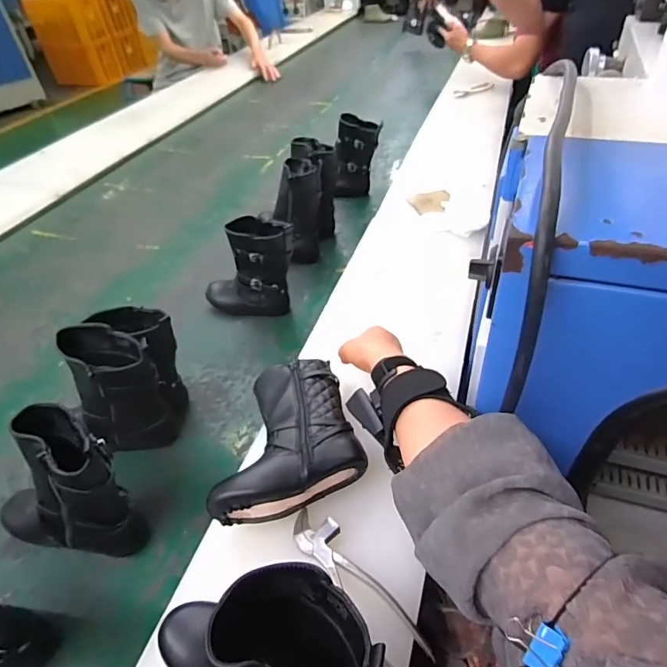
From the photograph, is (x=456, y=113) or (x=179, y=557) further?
(x=456, y=113)

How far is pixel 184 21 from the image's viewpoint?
92.63 inches

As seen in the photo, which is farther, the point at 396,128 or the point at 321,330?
the point at 396,128

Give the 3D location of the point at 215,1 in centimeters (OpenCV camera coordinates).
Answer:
(-54.4, -154.4, 231.6)

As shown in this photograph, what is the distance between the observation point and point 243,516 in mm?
479

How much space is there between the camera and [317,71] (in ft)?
7.37

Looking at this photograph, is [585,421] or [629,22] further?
[629,22]

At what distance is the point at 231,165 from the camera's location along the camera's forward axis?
1450 mm

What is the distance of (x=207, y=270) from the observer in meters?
0.99

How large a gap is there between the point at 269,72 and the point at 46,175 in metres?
1.17

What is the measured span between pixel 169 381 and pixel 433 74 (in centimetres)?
227.8

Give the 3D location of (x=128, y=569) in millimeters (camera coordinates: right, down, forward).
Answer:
(-238, 276, 531)

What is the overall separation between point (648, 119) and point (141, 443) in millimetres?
709

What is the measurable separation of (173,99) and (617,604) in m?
2.03

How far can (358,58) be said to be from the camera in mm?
2494

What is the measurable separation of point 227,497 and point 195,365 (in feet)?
1.16

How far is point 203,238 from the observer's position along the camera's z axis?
1100 millimetres

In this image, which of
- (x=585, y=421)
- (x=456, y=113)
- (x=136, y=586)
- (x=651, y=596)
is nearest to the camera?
(x=651, y=596)

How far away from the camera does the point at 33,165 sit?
136.4cm

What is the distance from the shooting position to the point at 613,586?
8.28 inches

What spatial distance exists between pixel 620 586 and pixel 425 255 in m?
0.72

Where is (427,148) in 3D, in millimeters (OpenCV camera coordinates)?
(261, -504, 1287)

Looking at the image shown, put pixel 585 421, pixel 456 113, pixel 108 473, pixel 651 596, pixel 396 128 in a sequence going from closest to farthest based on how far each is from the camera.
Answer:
pixel 651 596 < pixel 585 421 < pixel 108 473 < pixel 456 113 < pixel 396 128
